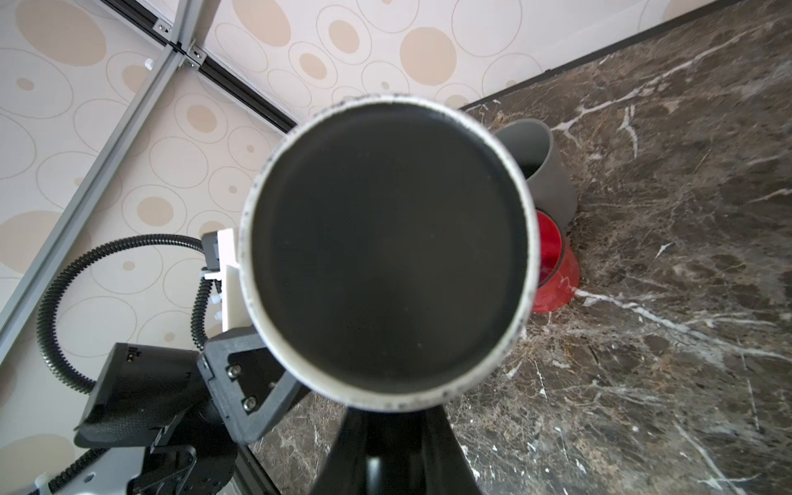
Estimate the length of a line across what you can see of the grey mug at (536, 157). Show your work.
Physical size ≈ 12.5 cm
Opposite edges: (516, 121), (572, 219)
Size in pixels = sqrt((572 - 516)^2 + (219 - 121)^2) = 113 px
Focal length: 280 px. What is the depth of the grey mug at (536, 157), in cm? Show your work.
Distance = focal length * physical size / size in pixels = 280 * 12.5 / 113 = 31.0 cm
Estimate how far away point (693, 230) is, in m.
0.255
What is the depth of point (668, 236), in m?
0.265
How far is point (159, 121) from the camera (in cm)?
58.7
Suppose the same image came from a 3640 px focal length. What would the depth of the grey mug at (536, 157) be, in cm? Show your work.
Distance = focal length * physical size / size in pixels = 3640 * 12.5 / 113 = 402.7 cm
